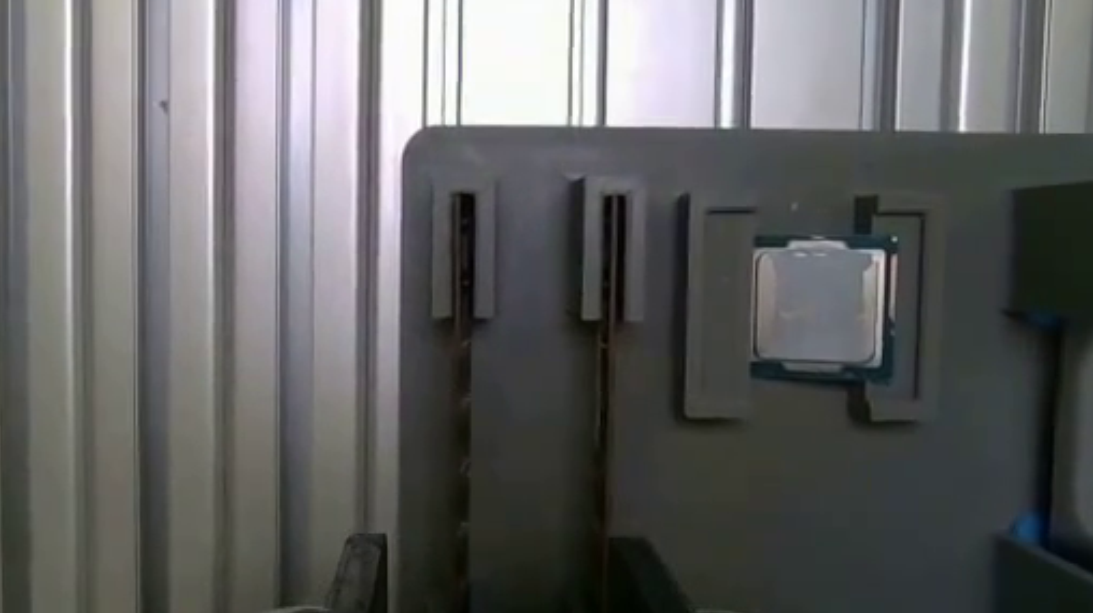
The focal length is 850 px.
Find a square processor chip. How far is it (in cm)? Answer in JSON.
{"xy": [820, 289], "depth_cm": 21.5}
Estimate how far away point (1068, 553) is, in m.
0.213
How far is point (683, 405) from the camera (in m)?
0.225
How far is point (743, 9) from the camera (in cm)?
22.7
